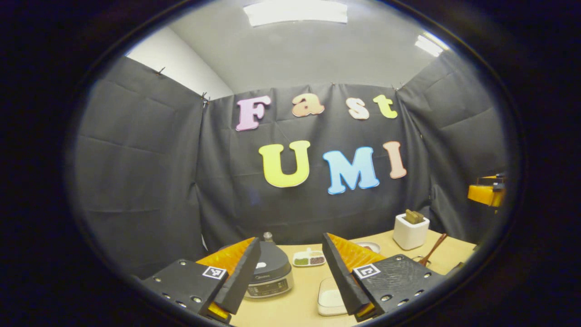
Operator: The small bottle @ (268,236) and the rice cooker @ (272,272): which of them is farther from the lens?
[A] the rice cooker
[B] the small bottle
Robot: B
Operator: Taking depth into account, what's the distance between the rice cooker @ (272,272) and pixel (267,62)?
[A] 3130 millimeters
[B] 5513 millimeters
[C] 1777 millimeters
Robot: A
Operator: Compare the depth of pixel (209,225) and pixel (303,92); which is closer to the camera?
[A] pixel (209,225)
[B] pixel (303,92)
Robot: A
